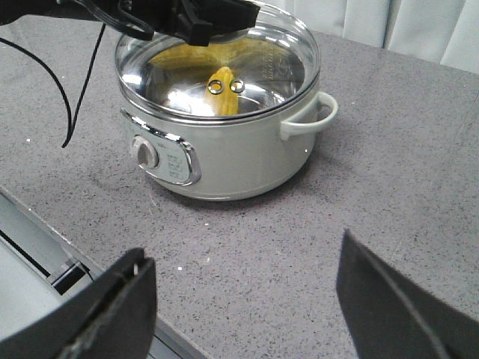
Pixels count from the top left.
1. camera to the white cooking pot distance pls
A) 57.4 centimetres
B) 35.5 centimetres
B)
